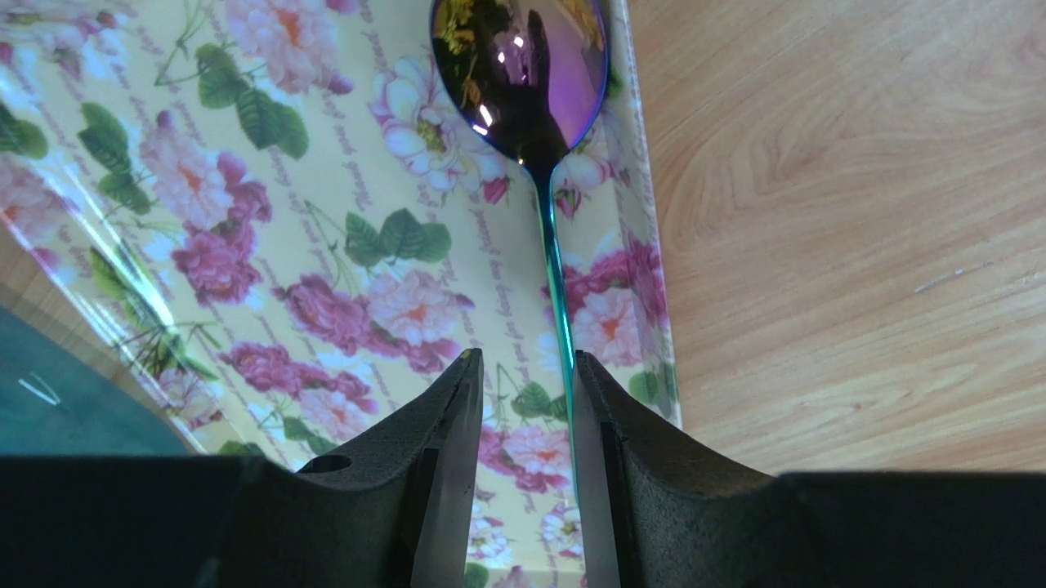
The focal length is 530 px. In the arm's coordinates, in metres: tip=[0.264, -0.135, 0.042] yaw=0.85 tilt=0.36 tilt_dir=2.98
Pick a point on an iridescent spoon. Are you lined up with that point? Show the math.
Iridescent spoon: at (522, 73)
Going straight down, the gripper lands at: (546, 308)
Offset right in the image ~ -0.004 m
Offset up in the image ~ 0.075 m
Image right, in the arm's axes = (cos(yaw), sin(yaw)) = (cos(0.85), sin(0.85)) = (0.660, 0.751)
Image up, in the arm's axes = (-sin(yaw), cos(yaw)) = (-0.751, 0.660)
Move = offset right * image right + offset up * image up = -0.004 * (0.660, 0.751) + 0.075 * (-0.751, 0.660) = (-0.059, 0.046) m
New position = tip + move = (0.264, -0.135) + (-0.059, 0.046) = (0.205, -0.089) m
Length of the move = sqrt((-0.059)**2 + 0.046**2) = 0.075 m
Lined up (within 0.02 m)? 0.075 >= 0.02, so no
